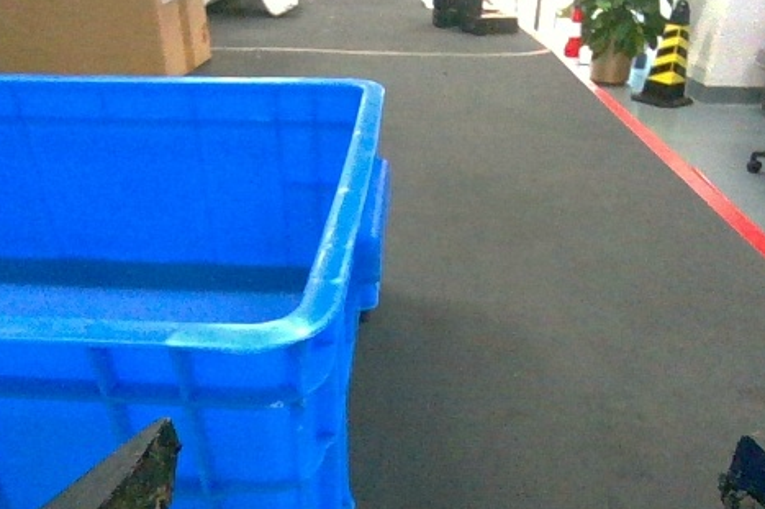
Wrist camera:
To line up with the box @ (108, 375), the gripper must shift left.
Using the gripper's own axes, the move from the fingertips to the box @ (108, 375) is 10.2 cm left, 6.4 cm down and 9.9 cm forward.
